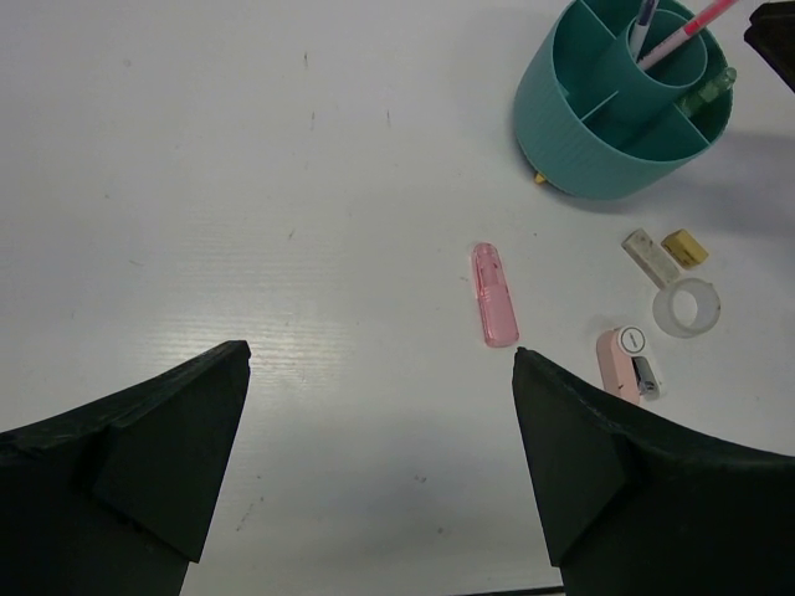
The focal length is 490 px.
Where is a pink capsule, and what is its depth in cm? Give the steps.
Position in the image: (496, 294)
Endpoints: (480, 242), (504, 346)
Size in the image = sqrt((504 - 480)**2 + (346 - 242)**2) = 107 px
Actual size ~ 8.7 cm
Distance from the camera = focal length * actual size / size in the image = 490 * 8.7 / 107 = 39.8 cm
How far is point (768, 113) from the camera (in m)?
0.487
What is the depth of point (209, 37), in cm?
40.3
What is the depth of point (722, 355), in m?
0.427
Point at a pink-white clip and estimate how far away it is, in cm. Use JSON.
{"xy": [621, 363], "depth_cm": 38.2}
